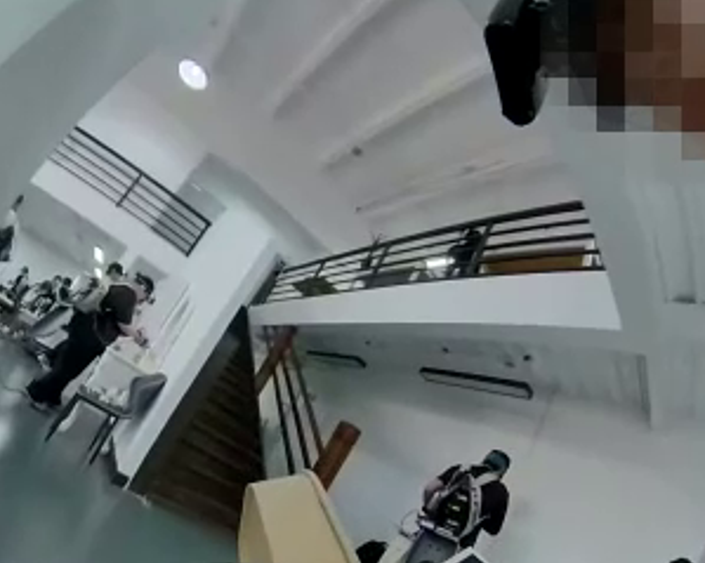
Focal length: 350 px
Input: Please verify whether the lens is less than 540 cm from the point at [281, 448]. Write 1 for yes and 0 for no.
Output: 1
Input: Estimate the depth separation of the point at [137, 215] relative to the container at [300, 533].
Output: approximately 487 cm
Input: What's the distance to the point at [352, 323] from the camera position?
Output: approximately 406 cm
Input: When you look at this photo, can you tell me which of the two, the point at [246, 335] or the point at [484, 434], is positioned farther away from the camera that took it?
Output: the point at [246, 335]
